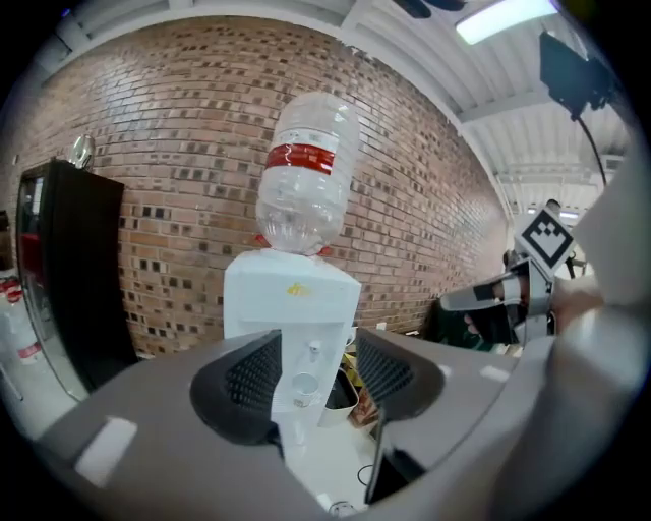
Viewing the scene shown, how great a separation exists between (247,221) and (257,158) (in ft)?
0.915

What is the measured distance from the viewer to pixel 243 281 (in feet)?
0.850

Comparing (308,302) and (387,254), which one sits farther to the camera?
(387,254)

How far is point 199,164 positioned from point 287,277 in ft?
2.136

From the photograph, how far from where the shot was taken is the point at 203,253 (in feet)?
1.809

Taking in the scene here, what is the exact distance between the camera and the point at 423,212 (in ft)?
3.188

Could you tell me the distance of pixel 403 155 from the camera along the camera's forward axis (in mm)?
823

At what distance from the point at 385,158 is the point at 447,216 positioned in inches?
31.88

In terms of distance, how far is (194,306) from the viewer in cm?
56.7

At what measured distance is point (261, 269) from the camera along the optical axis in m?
0.280

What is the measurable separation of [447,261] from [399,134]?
3.747 feet

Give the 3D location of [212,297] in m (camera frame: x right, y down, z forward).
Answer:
(-0.508, 0.170, 0.594)

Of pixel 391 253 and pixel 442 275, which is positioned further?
pixel 442 275

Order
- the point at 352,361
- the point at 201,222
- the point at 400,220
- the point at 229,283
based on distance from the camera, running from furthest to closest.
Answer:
the point at 400,220
the point at 352,361
the point at 201,222
the point at 229,283

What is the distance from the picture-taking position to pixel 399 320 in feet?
3.566

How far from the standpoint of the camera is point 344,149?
31.9 centimetres

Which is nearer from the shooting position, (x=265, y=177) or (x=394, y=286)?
(x=265, y=177)

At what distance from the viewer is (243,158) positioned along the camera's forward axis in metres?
0.536

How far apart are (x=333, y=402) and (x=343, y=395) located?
0.073 m

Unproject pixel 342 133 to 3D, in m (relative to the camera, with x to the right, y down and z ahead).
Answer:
(0.042, -0.300, 0.303)

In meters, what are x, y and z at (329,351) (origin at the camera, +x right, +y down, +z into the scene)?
(0.011, 0.234, 0.358)

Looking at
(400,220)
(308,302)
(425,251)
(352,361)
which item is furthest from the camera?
(425,251)

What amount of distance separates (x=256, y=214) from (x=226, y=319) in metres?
0.247
